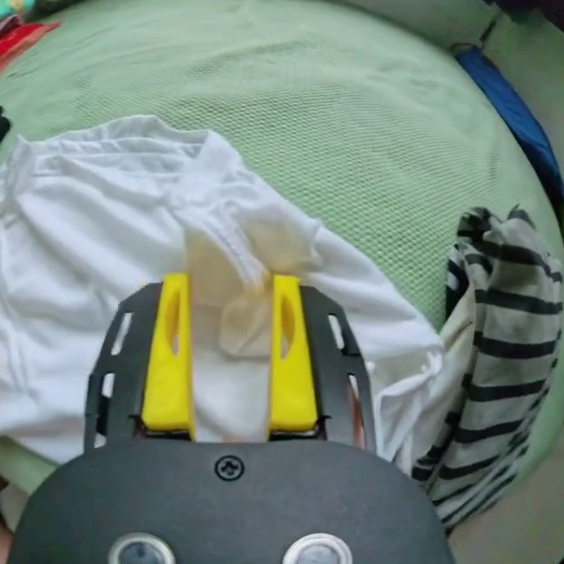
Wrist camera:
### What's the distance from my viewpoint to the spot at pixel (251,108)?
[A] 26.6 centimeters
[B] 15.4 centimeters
[A]

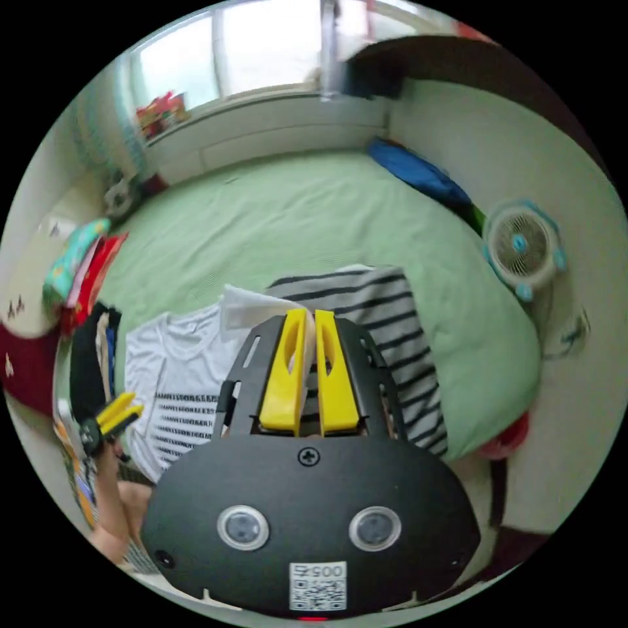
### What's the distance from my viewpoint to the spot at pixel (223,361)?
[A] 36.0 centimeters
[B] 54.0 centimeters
[A]

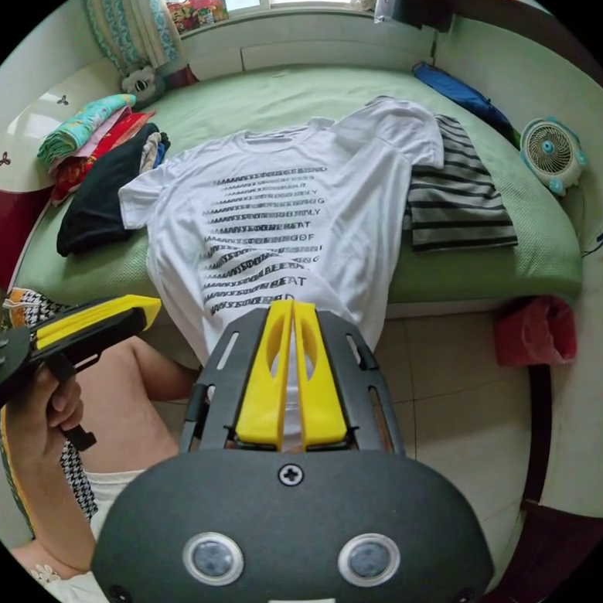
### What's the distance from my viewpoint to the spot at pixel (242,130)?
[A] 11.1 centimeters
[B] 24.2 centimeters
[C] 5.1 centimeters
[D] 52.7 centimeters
[D]

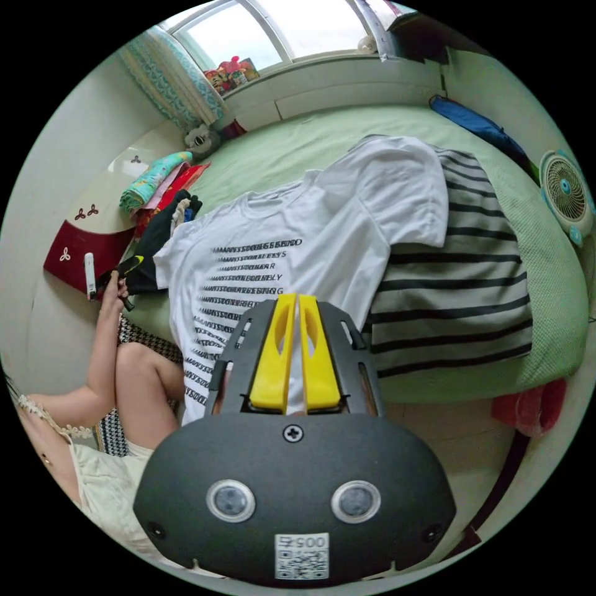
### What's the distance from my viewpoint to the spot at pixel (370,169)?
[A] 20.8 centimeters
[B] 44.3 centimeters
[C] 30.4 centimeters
[A]

